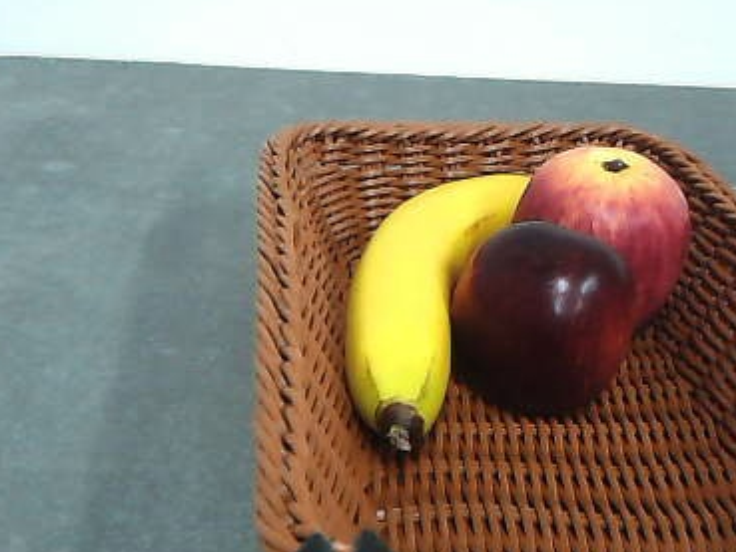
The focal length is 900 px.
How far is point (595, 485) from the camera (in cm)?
30.0
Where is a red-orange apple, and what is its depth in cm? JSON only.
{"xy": [605, 192], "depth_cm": 34.2}
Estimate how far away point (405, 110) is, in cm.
64.8
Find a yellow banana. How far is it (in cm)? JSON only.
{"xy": [415, 256], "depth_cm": 35.5}
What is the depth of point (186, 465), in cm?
31.4
